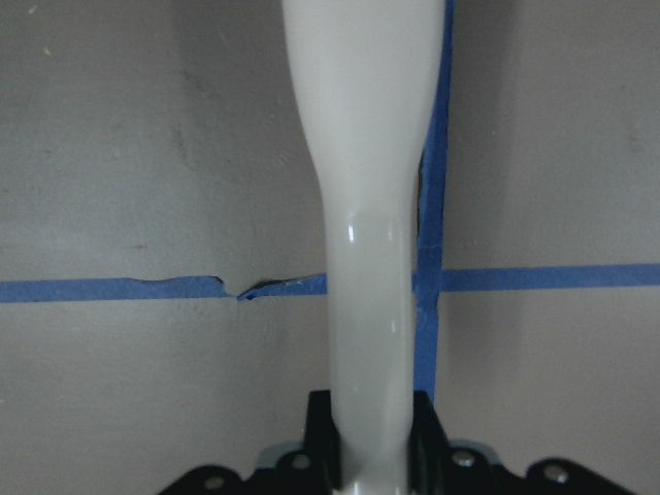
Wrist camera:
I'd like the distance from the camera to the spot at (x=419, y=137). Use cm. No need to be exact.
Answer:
12
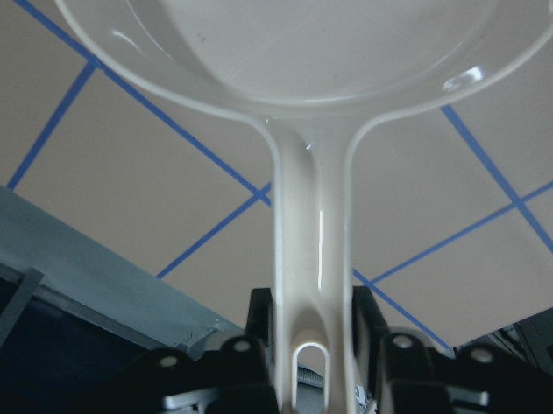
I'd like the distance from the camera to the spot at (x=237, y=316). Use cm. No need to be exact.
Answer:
70
